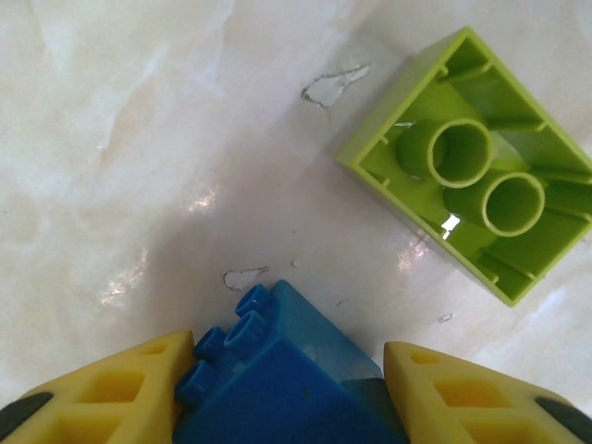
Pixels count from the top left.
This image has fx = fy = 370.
From the look of it, the blue lego at (296, 394) is 6.8 centimetres from the camera.
The point at (507, 141) appears at a camera distance of 8.6 centimetres.
Comparing how far the point at (575, 195) and the point at (440, 286) are from the camera, the farther is the point at (440, 286).
In camera coordinates, the point at (293, 287) has a depth of 9.7 centimetres.
The 3D distance between the blue lego at (296, 394) and the point at (575, 195) comes to 7.1 centimetres.
Straight-line distance, the point at (507, 141) to the point at (440, 286): 4.1 centimetres.
